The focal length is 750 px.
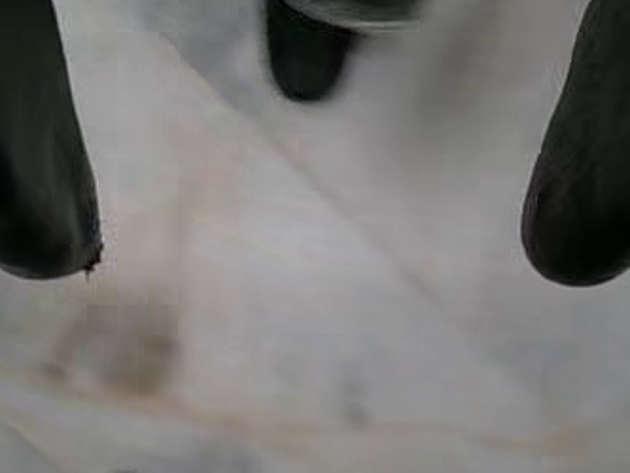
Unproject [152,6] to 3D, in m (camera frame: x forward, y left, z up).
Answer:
(0.579, 0.121, 0.169)

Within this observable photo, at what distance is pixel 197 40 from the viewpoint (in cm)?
58.3

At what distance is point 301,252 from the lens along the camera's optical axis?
602 mm

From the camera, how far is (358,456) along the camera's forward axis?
2.027 ft

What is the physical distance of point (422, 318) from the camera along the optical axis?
1.998 feet

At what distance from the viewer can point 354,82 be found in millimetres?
591

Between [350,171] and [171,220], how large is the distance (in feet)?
0.47

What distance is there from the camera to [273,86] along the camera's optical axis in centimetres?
59.0

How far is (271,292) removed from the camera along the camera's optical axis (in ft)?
1.98

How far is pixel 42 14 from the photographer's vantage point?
7.9 cm

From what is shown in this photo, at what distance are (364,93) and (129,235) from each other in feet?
0.69

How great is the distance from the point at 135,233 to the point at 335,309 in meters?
0.17

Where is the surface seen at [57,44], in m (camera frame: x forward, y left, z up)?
(0.087, 0.029, 0.021)

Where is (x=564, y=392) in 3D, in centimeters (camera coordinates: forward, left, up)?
(62.5, -20.7, -13.0)

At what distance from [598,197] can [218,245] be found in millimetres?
526

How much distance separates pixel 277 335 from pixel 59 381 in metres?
0.18

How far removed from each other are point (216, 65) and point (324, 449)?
1.036 ft

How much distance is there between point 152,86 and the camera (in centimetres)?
58.5
